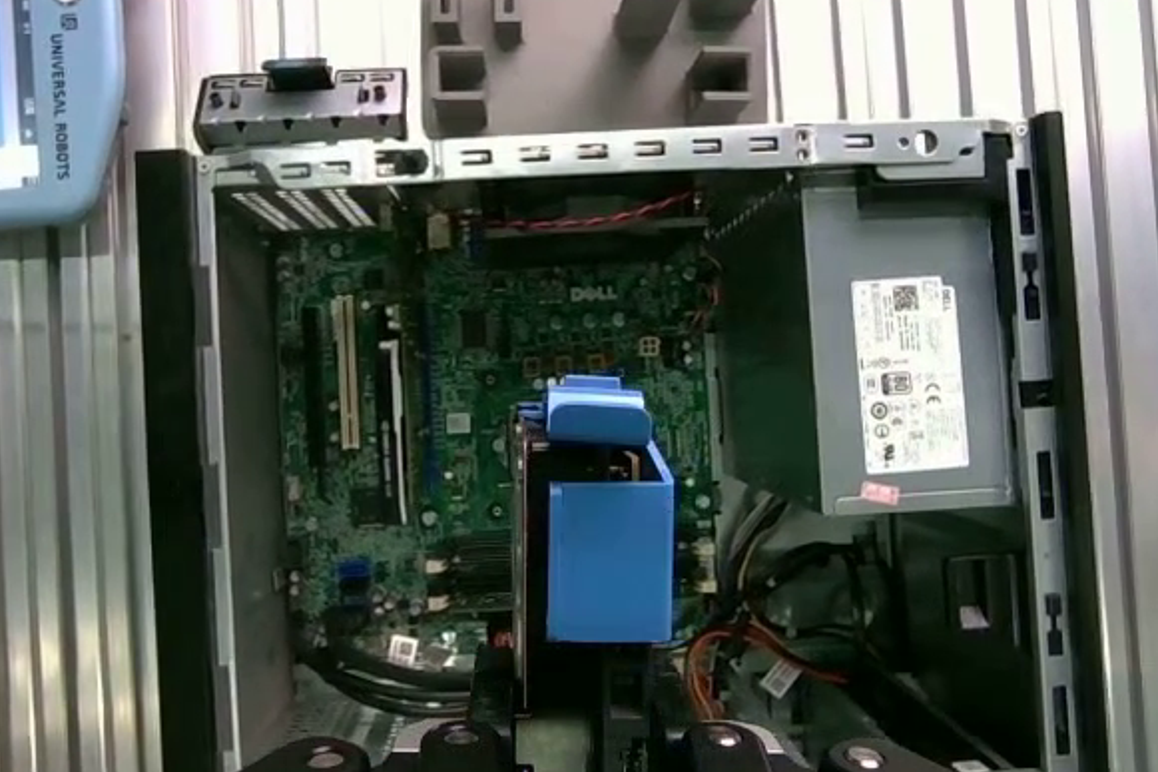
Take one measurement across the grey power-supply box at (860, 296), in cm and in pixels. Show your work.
True size ≈ 13.3 cm
Opposite edges: (854, 178), (873, 510)
Size in pixels = sqrt((873 - 854)^2 + (510 - 178)^2) = 333 px
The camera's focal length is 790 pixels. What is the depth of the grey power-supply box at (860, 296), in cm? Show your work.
Depth = focal length * true size / size in pixels = 790 * 13.3 / 333 = 31.6 cm
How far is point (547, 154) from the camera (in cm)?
29.9
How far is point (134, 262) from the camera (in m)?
0.463
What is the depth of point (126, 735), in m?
0.453
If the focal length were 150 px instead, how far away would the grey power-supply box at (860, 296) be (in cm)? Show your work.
Depth = focal length * true size / size in pixels = 150 * 13.3 / 333 = 6.0 cm
